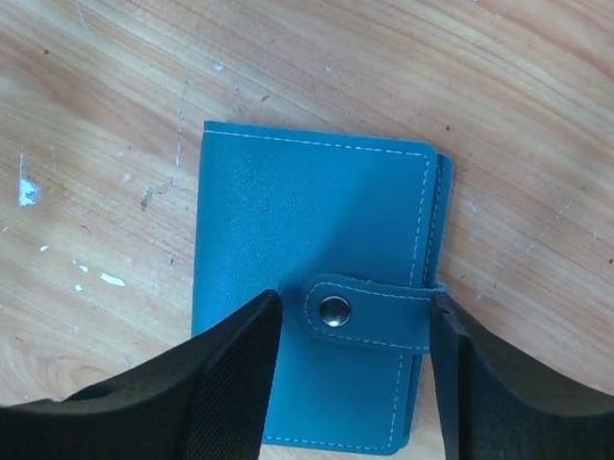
<question>Determine whether the gripper is lined up with the teal-blue bifold card holder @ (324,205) to a tolerance of 4 cm. True or false?</question>
<answer>true</answer>
<question>How far apart are the jaw tips and the small metal snap stud (cm)? Just the number.</question>
<answer>0.7</answer>
<question>how far do the fingers have to go forward to get to the teal-blue bifold card holder
(Unit: cm) Just the number.</question>
<answer>2.3</answer>
